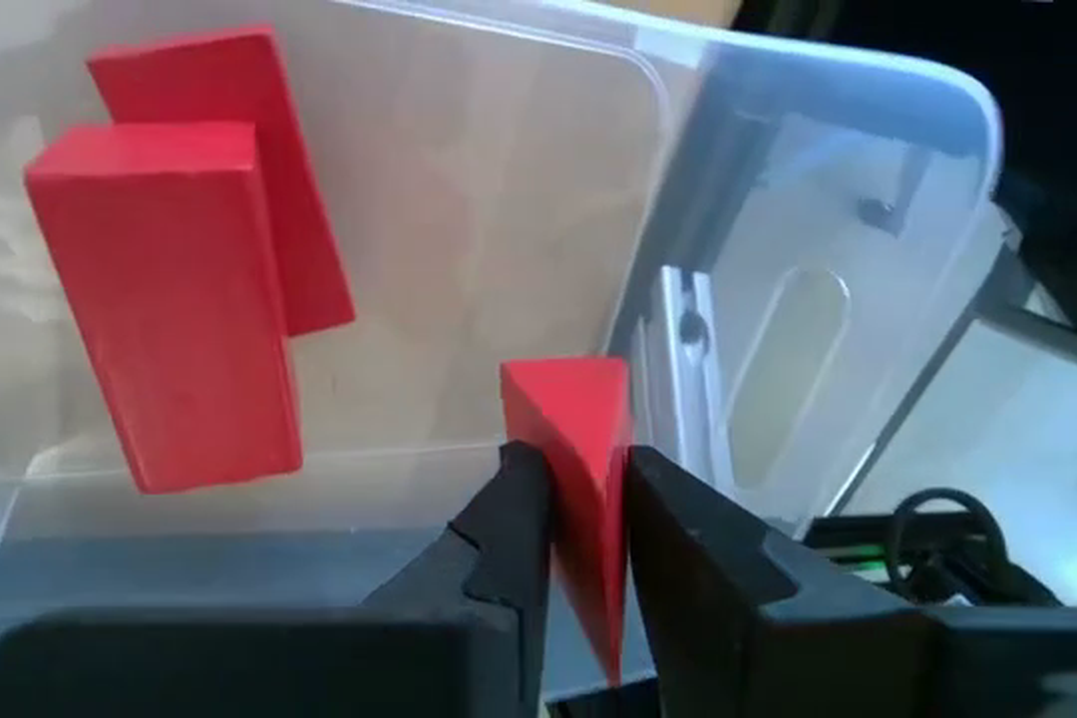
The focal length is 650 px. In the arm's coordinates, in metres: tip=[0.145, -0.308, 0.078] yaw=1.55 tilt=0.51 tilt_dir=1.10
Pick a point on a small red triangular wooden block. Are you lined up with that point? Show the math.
Small red triangular wooden block: pixel (577, 449)
Going straight down, the gripper lands at: (417, 291)
Offset right in the image ≈ -0.007 m (measured parallel to the ground, though from here the point appears right of the landing spot)
Offset up in the image ≈ 0.017 m (measured parallel to the ground, though from here the point appears below the landing spot)
Image right, in the arm's axes = (cos(yaw), sin(yaw)) = (cos(1.55), sin(1.55)) = (0.021, 1.000)
Image up, in the arm's axes = (-sin(yaw), cos(yaw)) = (-1.000, 0.021)
Move = offset right × image right + offset up × image up = -0.007 × (0.021, 1.000) + 0.017 × (-1.000, 0.021) = (-0.017, -0.007) m
Target = tip + move = (0.145, -0.308) + (-0.017, -0.007) = (0.128, -0.315) m
Distance to move = √((-0.017)² + (-0.007)²) = 0.018 m
Lined up (within 0.02 m)? 0.018 < 0.02, so yes
